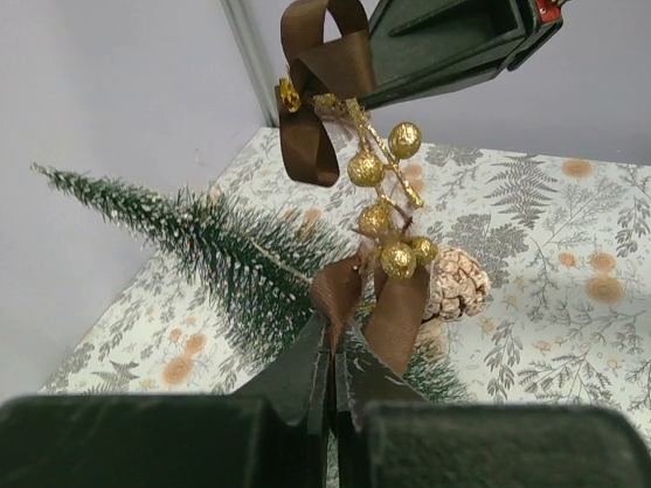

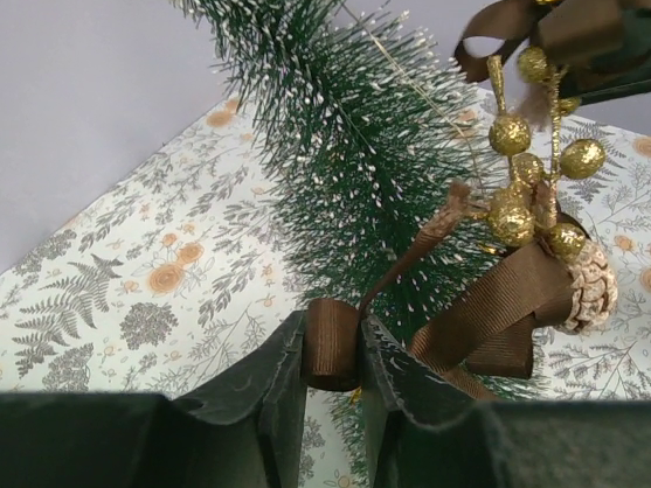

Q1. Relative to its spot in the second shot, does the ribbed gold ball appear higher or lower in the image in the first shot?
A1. Lower.

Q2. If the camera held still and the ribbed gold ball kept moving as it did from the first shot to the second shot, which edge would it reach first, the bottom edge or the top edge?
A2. The top edge.

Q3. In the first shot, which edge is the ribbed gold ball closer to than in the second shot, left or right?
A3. Left.

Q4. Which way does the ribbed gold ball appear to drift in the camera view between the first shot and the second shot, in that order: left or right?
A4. Right.

